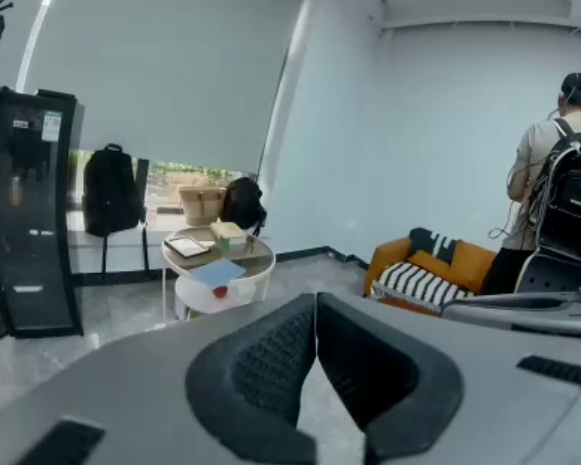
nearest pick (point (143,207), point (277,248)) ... point (143,207)
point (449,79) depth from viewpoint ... 1.57 metres
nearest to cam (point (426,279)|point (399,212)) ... point (426,279)
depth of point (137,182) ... 1.45 metres
